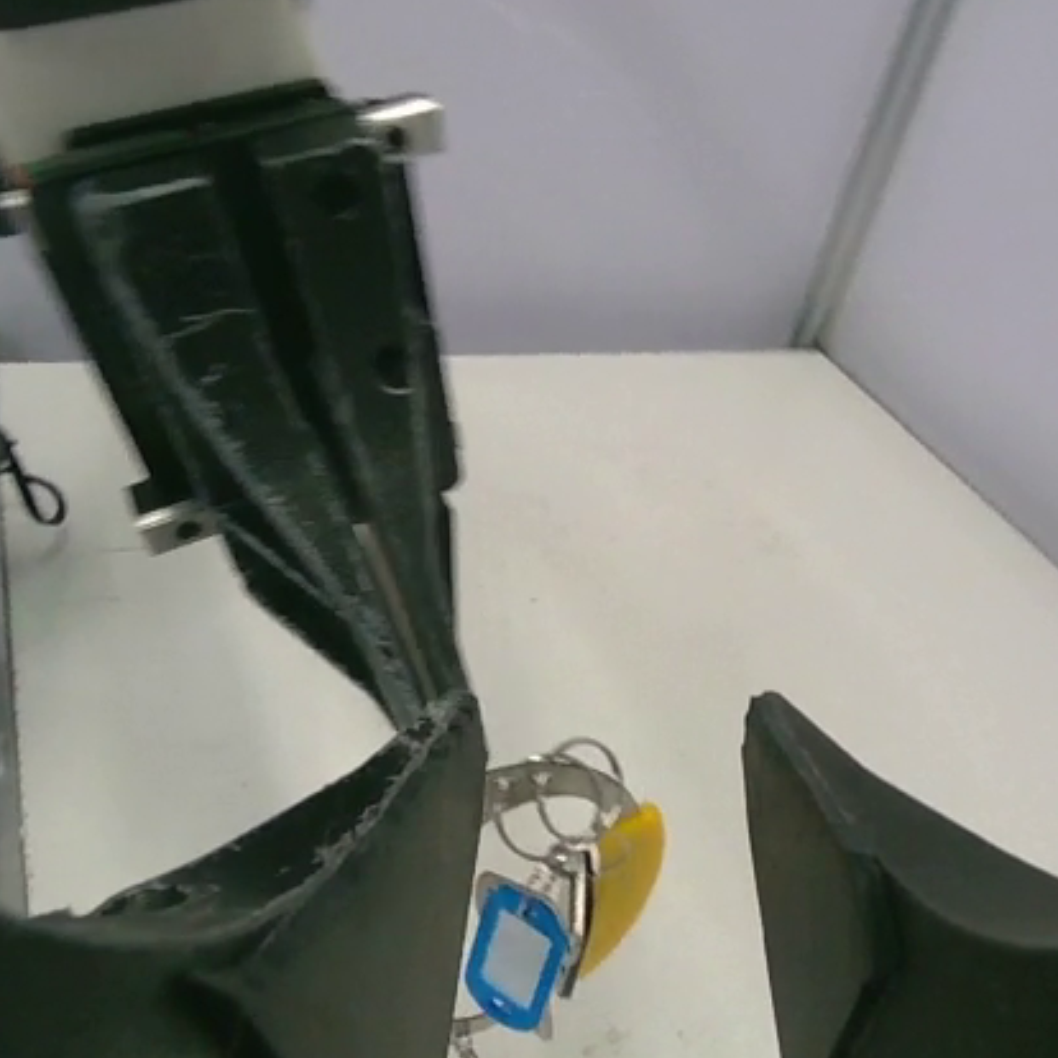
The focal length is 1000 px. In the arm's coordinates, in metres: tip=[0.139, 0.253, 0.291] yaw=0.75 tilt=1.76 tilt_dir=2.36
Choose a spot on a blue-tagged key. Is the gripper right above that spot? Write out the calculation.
Blue-tagged key: at (512, 957)
Spot straight below the gripper: below the image
Offset right in the image ≈ 0.000 m
Offset up in the image ≈ 0.019 m
Image right, in the arm's axes = (cos(yaw), sin(yaw)) = (cos(0.75), sin(0.75)) = (0.732, 0.682)
Image up, in the arm's axes = (-sin(yaw), cos(yaw)) = (-0.682, 0.732)
Move = offset right × image right + offset up × image up = 0.000 × (0.732, 0.682) + 0.019 × (-0.682, 0.732) = (-0.013, 0.014) m
New position = tip + move = (0.139, 0.253) + (-0.013, 0.014) = (0.126, 0.267) m
Distance to move = √((-0.013)² + 0.014²) = 0.019 m
Lined up (within 0.02 m)? 0.019 < 0.02, so yes
